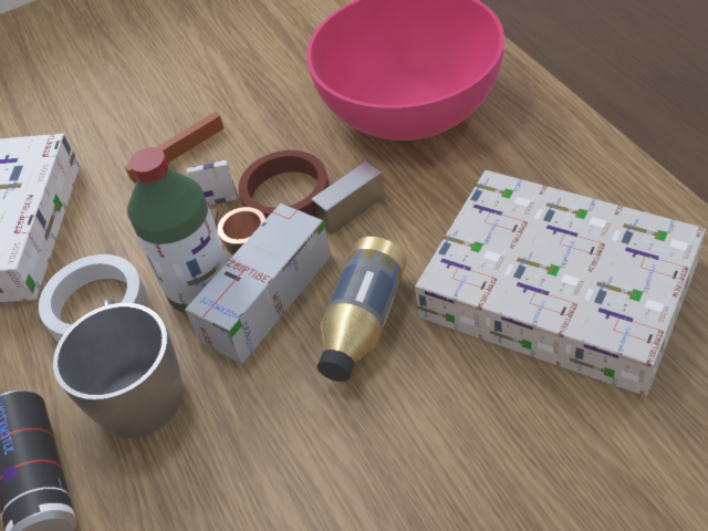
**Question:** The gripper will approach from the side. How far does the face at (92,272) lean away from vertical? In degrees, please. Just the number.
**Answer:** 0

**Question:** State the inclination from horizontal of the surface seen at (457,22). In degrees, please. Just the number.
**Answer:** 71

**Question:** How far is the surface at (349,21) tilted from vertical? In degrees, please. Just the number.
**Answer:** 8

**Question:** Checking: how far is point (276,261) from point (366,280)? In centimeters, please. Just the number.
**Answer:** 8.9

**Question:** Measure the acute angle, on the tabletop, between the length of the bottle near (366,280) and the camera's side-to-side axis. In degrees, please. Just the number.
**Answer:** 71

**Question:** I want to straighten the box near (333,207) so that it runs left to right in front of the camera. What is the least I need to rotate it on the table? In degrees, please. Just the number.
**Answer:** 40

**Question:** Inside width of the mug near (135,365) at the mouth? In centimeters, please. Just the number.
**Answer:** 8.9

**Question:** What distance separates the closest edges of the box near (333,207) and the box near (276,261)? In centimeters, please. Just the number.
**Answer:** 2.3

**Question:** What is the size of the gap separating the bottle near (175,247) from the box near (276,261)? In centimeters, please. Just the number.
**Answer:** 1.0

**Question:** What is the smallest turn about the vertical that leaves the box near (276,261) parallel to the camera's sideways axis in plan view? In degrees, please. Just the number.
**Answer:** 57

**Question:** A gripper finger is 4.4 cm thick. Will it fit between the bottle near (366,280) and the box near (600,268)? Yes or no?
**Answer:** no

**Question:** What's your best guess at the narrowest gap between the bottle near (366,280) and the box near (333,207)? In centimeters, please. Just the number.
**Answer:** 5.4

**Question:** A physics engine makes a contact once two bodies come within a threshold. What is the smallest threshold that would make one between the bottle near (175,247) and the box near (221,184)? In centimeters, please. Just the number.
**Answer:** 7.6

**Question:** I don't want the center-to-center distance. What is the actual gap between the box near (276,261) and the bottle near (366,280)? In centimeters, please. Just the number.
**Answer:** 3.2

